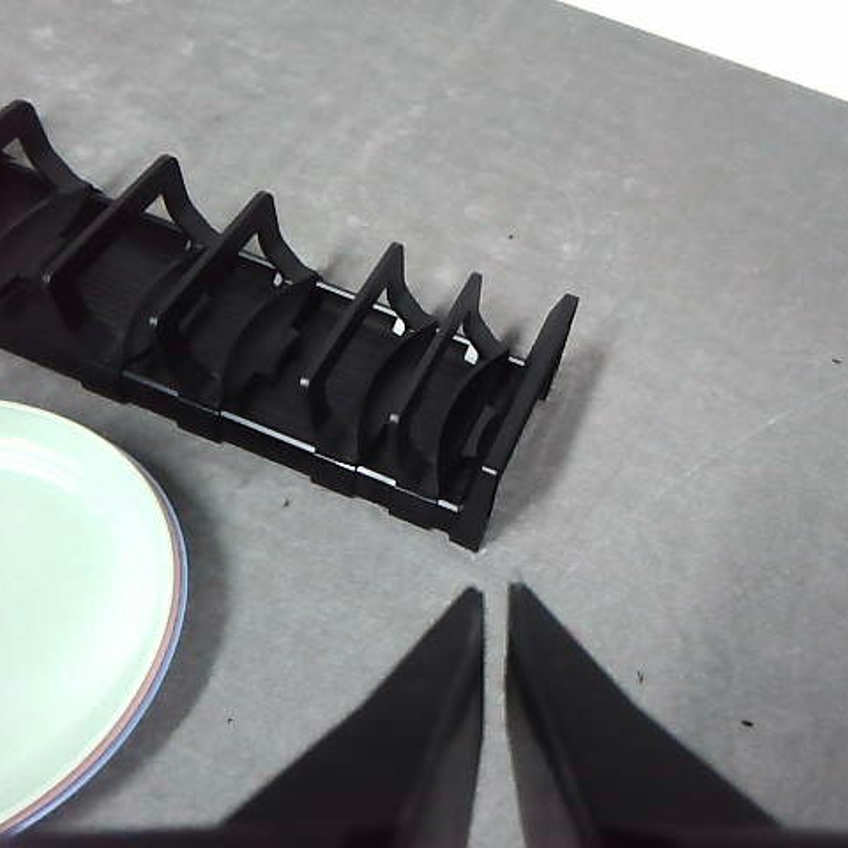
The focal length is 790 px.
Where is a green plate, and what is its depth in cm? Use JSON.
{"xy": [52, 573], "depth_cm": 36.2}
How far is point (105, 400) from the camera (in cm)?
42.0
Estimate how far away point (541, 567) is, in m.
0.399
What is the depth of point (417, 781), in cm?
7.2
